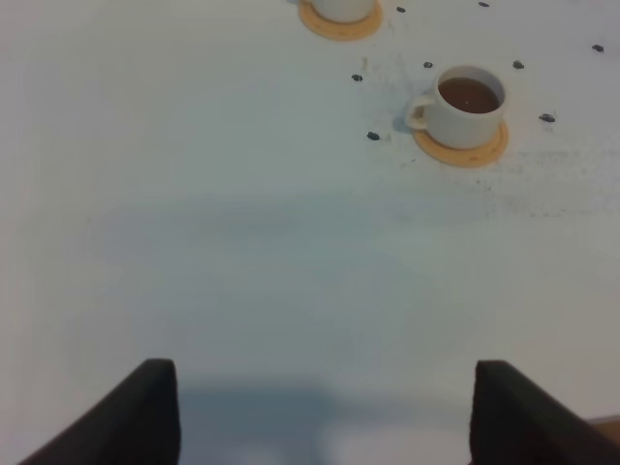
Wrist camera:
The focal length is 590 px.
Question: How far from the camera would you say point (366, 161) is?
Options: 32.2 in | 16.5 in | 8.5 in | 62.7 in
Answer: 16.5 in

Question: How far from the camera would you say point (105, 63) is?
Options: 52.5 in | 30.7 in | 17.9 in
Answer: 17.9 in

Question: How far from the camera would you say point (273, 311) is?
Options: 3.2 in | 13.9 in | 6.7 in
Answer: 13.9 in

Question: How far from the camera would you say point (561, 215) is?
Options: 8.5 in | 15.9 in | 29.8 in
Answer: 15.9 in

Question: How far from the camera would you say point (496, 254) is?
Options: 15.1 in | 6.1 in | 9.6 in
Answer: 15.1 in

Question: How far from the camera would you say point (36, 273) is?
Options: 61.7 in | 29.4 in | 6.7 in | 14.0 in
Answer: 14.0 in

